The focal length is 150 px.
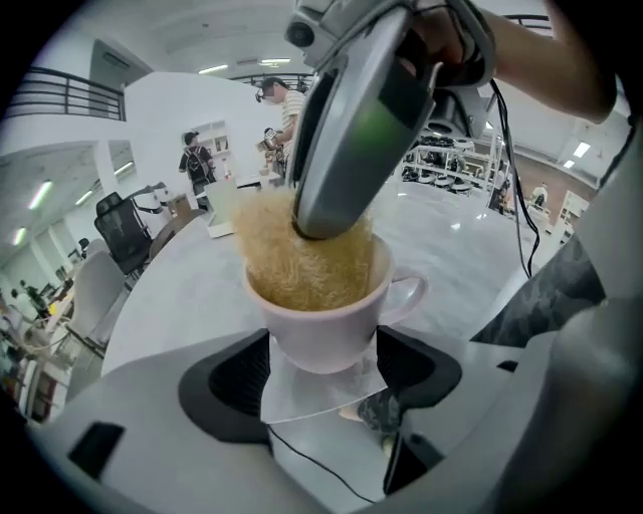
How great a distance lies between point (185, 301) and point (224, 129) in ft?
11.113

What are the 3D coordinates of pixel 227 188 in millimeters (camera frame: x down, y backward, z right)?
(-159, -307, -226)

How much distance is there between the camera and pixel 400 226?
0.299m

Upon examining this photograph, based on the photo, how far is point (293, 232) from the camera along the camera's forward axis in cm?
8.4

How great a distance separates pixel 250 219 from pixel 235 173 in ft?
10.814

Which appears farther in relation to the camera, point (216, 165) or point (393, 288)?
point (216, 165)

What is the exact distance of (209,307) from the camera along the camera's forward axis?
158mm

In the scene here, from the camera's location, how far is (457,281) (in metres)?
0.165

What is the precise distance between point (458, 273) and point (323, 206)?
0.230 metres

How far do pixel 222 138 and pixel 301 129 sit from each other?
3.383m

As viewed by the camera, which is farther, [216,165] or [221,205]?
[216,165]

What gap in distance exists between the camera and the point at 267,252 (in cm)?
8.6

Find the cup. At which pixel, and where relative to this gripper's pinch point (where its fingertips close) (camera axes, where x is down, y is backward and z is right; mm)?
[318, 327], offset (-24, 52, -10)

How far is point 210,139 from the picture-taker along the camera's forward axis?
1.978 metres

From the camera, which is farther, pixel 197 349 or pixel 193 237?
pixel 193 237

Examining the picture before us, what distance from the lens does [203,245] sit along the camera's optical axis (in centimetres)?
29.0

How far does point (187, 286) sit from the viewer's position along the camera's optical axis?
0.615 feet

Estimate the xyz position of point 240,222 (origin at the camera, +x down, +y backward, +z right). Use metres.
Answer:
(-0.018, -0.076, -0.045)
